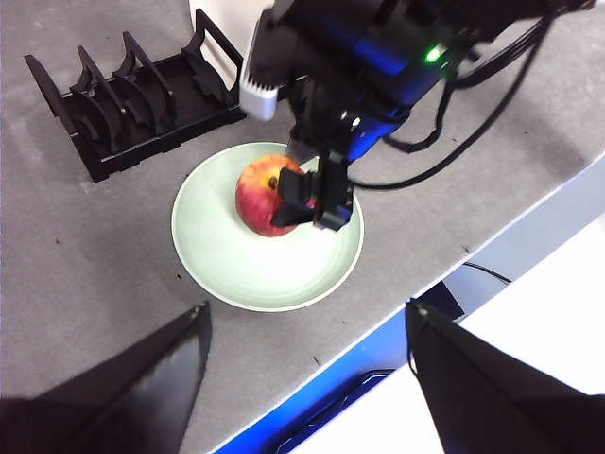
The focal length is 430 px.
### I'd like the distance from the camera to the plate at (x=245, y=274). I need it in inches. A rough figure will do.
Close to 17 in.

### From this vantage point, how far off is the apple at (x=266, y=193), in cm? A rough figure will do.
I'd estimate 41 cm.

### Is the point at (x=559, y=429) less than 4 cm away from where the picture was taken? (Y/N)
N

